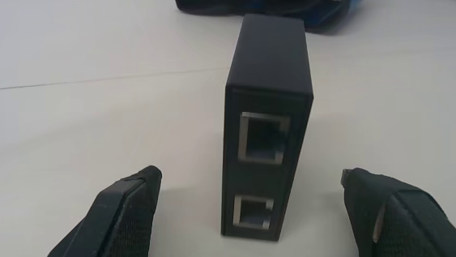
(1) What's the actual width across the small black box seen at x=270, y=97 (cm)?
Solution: 1.9
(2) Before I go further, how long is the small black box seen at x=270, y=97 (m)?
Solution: 0.074
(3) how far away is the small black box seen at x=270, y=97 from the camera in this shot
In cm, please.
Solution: 7.2
